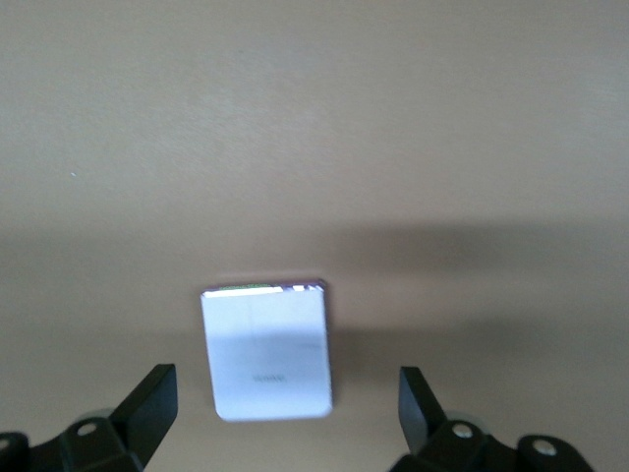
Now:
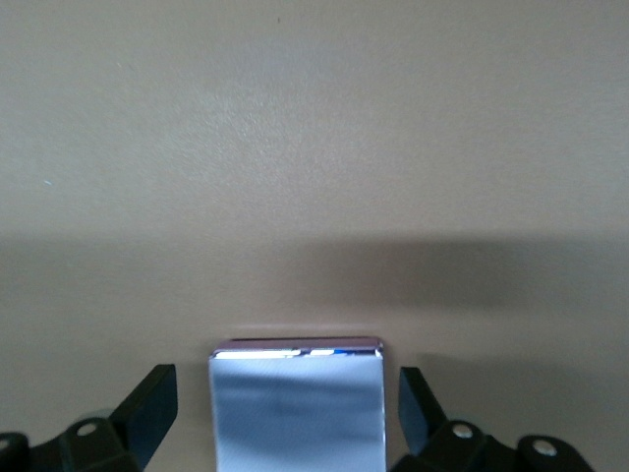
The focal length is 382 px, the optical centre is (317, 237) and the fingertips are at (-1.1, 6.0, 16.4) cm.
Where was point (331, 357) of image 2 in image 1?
[288, 293]
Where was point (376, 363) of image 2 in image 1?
[318, 295]
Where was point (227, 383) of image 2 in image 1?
[216, 317]
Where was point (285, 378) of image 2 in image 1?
[257, 312]
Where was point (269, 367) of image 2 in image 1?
[246, 303]
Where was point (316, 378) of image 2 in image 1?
[279, 308]
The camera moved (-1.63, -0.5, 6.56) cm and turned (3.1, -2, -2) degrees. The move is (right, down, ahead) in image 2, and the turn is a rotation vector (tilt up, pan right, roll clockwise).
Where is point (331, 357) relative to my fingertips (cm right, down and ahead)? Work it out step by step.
Match in image 1: (288, 293)
Lens distortion: small
With the camera's turn undone = (288, 293) rotated by (-3.1, 2, 2) degrees = (299, 313)
Shift in y = 313 - 357 = -44 px
Pixels from centre = 313 - 237 = 76 px
Depth = (focal length * move down - pixels from centre * move ahead) / shift = (382 * (-0.5) - 76 * 6.56) / (-44) = (-191 - 498.56) / (-44) = -689.56 / (-44) = 15.7 cm
Right of the camera = (x - centre x) * depth / focal length = (331 - 317) * 15.7 / 382 = 0.6 cm
Down from the camera = (y - centre y) * depth / focal length = (357 - 237) * 15.7 / 382 = 4.9 cm
From the fingertips = (right, down, depth) - fingertips = (0.6, 4.9, 15.7) - (-1.1, 6.0, 16.4) = (1.7, -1.1, -0.7) cm
Between the fingers? maybe
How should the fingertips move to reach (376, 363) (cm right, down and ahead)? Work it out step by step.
Match in image 1: (318, 295)
Lens distortion: small
With the camera's turn undone = (318, 295) rotated by (-3.1, 2, 2) degrees = (329, 317)
Shift in x = 329 - 376 = -47 px
Pixels from centre = 329 - 317 = 12 px
Depth = (focal length * move right - pixels from centre * move ahead) / shift = (382 * (-1.63) - 12 * 6.56) / (-47) = (-622.66 - 78.72) / (-47) = -701.38 / (-47) = 14.9 cm
Right of the camera = (x - centre x) * depth / focal length = (376 - 317) * 14.9 / 382 = 2.3 cm
Down from the camera = (y - centre y) * depth / focal length = (363 - 237) * 14.9 / 382 = 4.9 cm
From the fingertips = (right, down, depth) - fingertips = (2.3, 4.9, 14.9) - (-1.1, 6.0, 16.4) = (3.4, -1.1, -1.5) cm
Between the fingers? maybe
